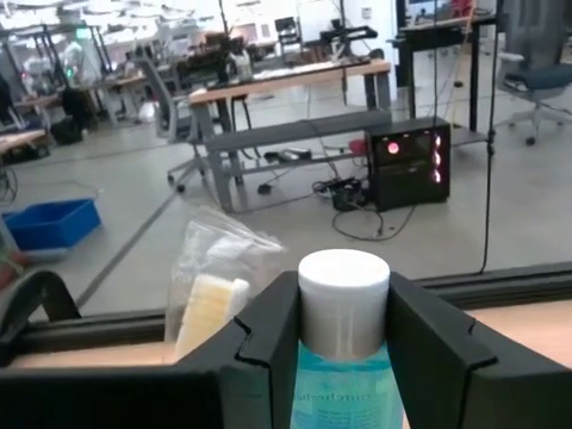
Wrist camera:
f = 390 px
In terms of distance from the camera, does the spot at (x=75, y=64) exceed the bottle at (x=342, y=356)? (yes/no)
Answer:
yes
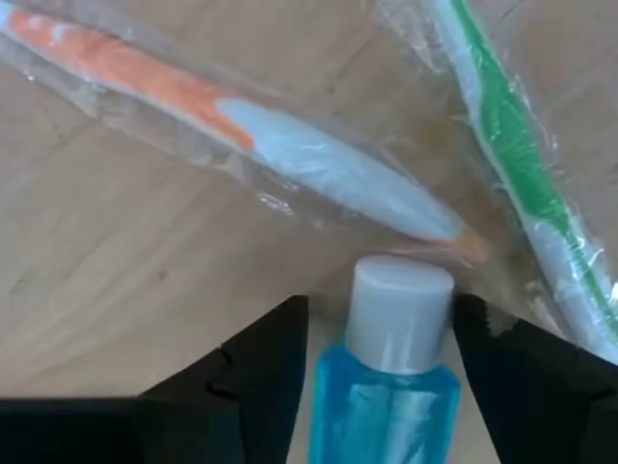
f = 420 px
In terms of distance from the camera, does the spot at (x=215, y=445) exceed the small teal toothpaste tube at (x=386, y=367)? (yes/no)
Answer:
no
